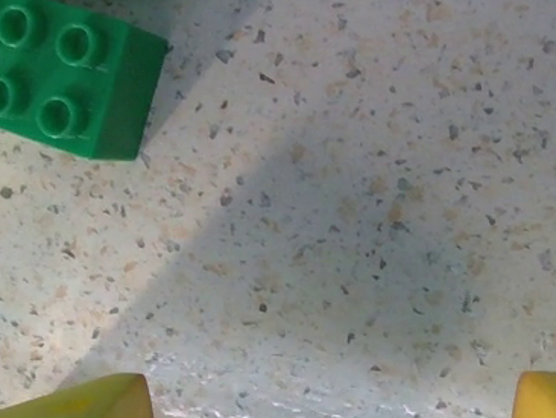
From the camera, how far is the spot at (249, 163), in cm?
14.3 centimeters from the camera.
From the camera, how far is the spot at (26, 114), in cm?
13.7 centimeters from the camera.
From the camera, how far is the spot at (541, 225), in cm?
12.5 centimeters from the camera.
